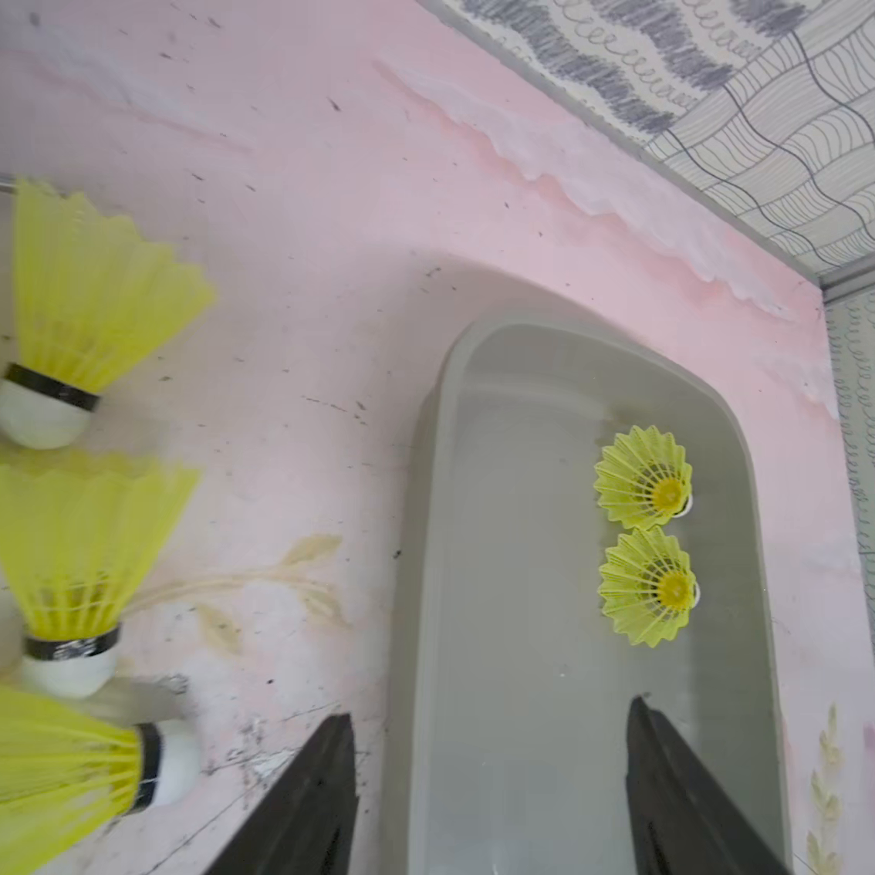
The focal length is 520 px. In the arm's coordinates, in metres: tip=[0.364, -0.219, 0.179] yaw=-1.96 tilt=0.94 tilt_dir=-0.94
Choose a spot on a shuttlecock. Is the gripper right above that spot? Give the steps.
Shuttlecock: pixel (79, 515)
Where the gripper would land: (268, 672)
Offset right in the picture ≈ -0.072 m
Offset up in the picture ≈ 0.049 m
Picture right, in the arm's axes = (cos(yaw), sin(yaw)) = (cos(-1.96), sin(-1.96)) = (-0.379, -0.925)
Picture up, in the arm's axes = (-sin(yaw), cos(yaw)) = (0.925, -0.379)
Move = offset right × picture right + offset up × picture up = -0.072 × (-0.379, -0.925) + 0.049 × (0.925, -0.379) = (0.073, 0.048) m
Goal = tip + move = (0.364, -0.219) + (0.073, 0.048) = (0.437, -0.171) m
Length of the move = √(0.073² + 0.048²) = 0.087 m
Lined up (within 0.02 m)? 0.087 ≥ 0.02, so no
